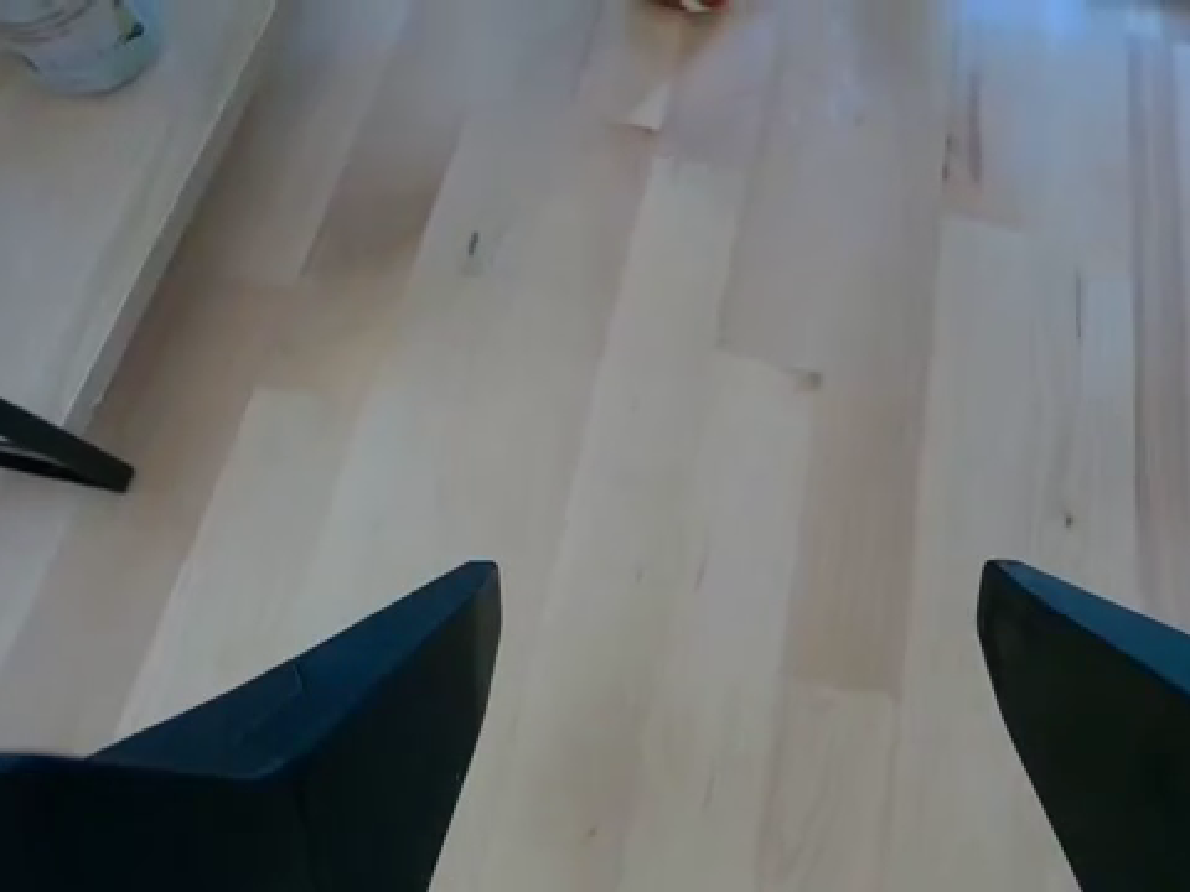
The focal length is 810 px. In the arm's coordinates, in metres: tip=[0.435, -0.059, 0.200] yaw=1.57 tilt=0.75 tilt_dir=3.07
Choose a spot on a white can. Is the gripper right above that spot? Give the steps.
White can: at (85, 40)
Where the gripper would land: (650, 718)
Gap right in the picture: about -0.220 m
Gap up in the picture: about 0.239 m
Picture right, in the arm's axes = (cos(yaw), sin(yaw)) = (cos(1.57), sin(1.57)) = (0.001, 1.000)
Picture up, in the arm's axes = (-sin(yaw), cos(yaw)) = (-1.000, 0.001)
Move = gap right * picture right + gap up * picture up = -0.220 * (0.001, 1.000) + 0.239 * (-1.000, 0.001) = (-0.239, -0.220) m
Goal = tip + move = (0.435, -0.059) + (-0.239, -0.220) = (0.196, -0.279) m
Length of the move = sqrt((-0.239)^2 + (-0.220)^2) = 0.325 m
Lined up (within 0.02 m)? 0.325 >= 0.02, so no
